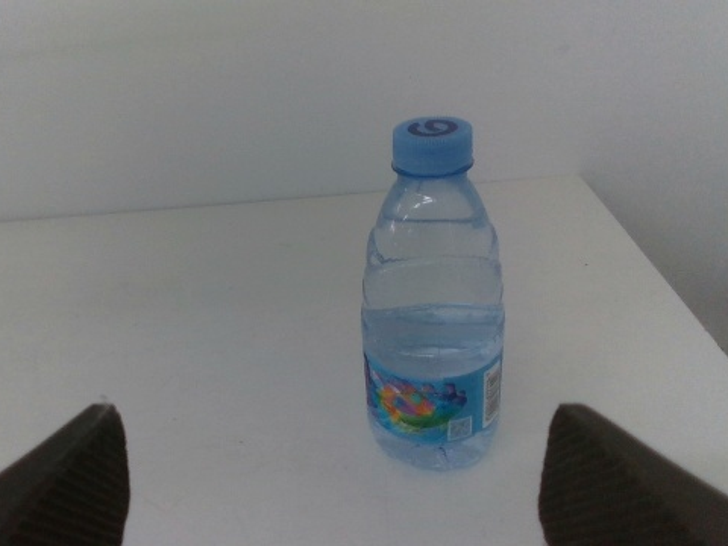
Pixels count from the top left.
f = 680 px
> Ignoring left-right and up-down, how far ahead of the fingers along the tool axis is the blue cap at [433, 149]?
0.151 m
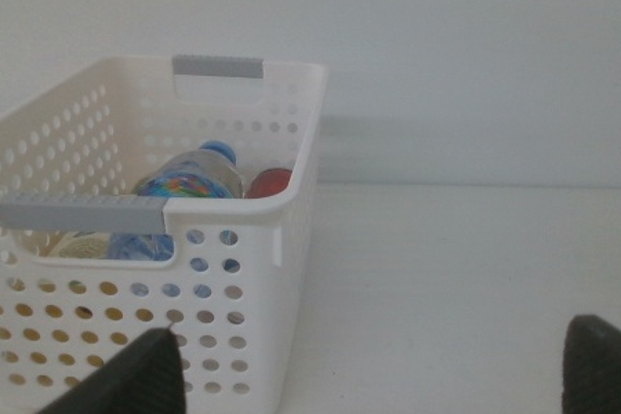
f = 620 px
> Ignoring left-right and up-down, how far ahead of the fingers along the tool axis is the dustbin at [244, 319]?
0.172 m
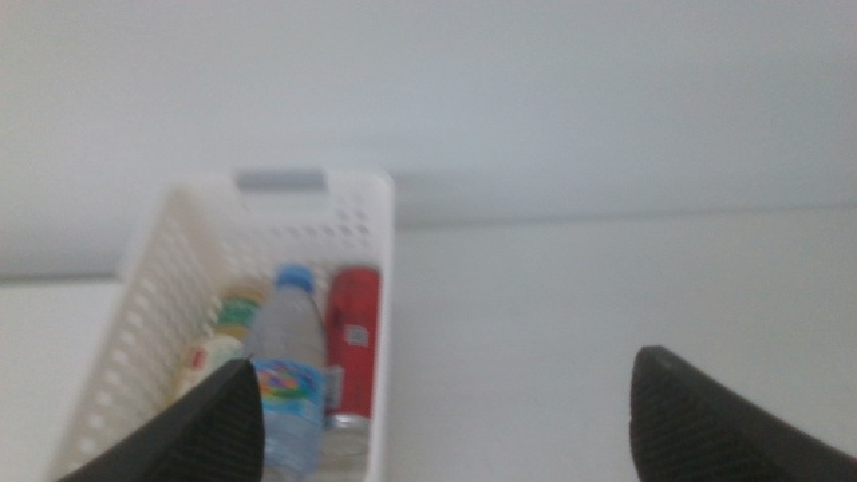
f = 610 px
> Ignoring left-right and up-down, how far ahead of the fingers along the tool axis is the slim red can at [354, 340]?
0.317 m
